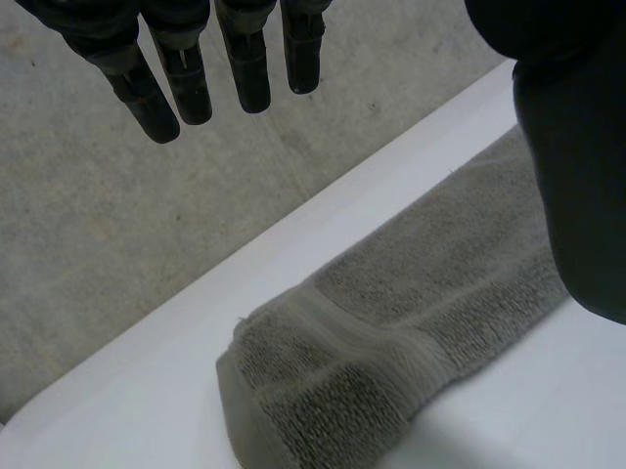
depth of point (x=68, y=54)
52.6 cm
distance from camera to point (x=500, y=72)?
80.2 cm
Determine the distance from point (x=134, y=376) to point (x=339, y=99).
56.1 cm
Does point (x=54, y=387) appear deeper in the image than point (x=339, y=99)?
no
